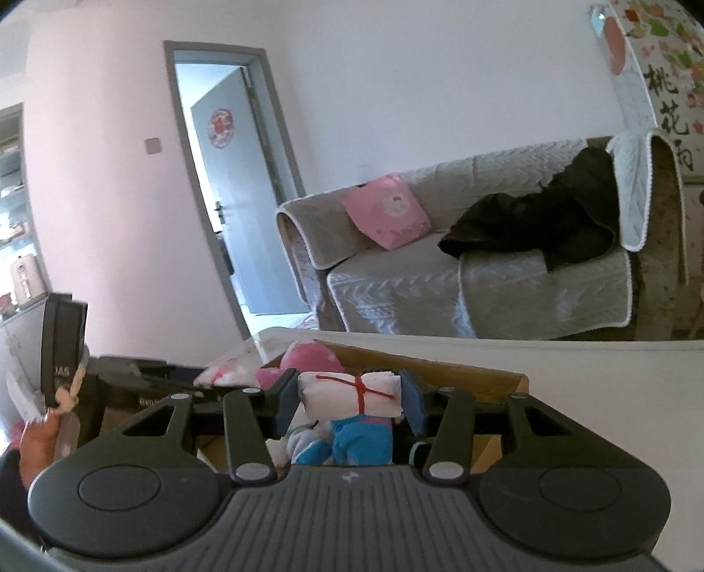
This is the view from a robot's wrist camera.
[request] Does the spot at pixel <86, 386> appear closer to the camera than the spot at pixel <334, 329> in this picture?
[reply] yes
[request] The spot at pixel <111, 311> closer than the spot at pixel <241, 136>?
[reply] yes
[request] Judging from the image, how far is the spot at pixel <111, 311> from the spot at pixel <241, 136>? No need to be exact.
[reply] about 155 centimeters
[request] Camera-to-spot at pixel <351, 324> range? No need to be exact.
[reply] about 145 centimeters
